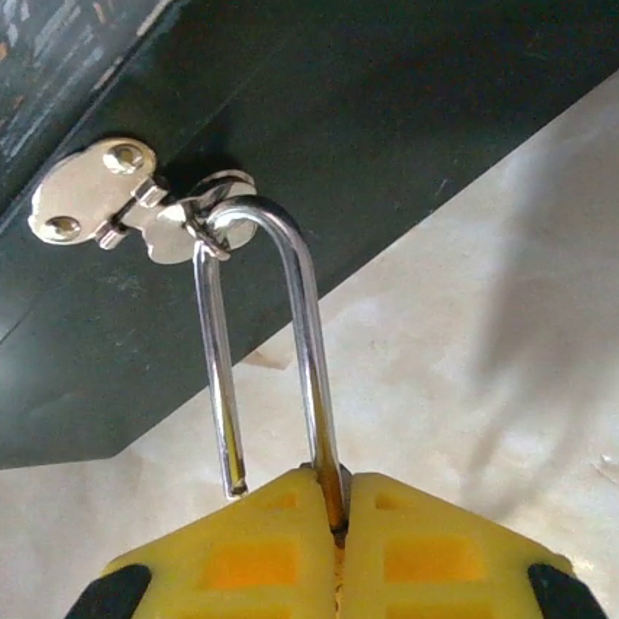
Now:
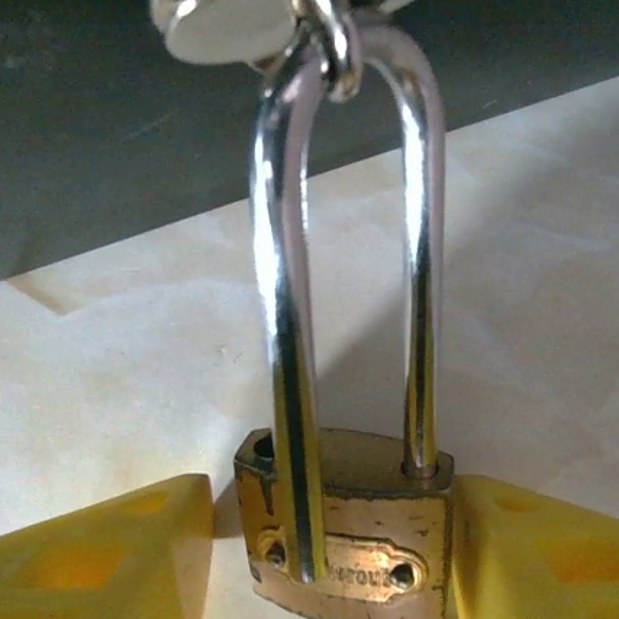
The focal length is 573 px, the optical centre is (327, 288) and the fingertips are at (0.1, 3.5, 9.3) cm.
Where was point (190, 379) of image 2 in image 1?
[364, 372]
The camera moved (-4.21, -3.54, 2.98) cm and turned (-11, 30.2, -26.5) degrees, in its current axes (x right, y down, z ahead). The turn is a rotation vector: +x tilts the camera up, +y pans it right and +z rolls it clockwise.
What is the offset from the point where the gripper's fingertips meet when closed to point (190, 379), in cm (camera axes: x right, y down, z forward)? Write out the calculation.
In image 1: (364, 372)
Lens distortion: small
Without the rotation = (364, 372) rotated by (11, -30.2, 26.5) degrees = (32, 199)
Shift in y = 199 - 379 = -180 px
Pixels from centre = 199 - 288 = -89 px
Depth = (focal length · move down - pixels from centre · move ahead) / shift = (573 · (-3.54) - (-89) · 2.98) / (-180) = (-2028.42 - (-265.22)) / (-180) = -1763.2 / (-180) = 9.8 cm
Right of the camera = (x - centre x) · depth / focal length = (190 - 327) · 9.8 / 573 = -2.3 cm
Down from the camera = (y - centre y) · depth / focal length = (379 - 288) · 9.8 / 573 = 1.6 cm
From the fingertips = (right, down, depth) - fingertips = (-2.3, 1.6, 9.8) - (0.1, 3.5, 9.3) = (-2.4, -1.9, 0.5) cm
If I closed now, would that point be between the fingertips? maybe
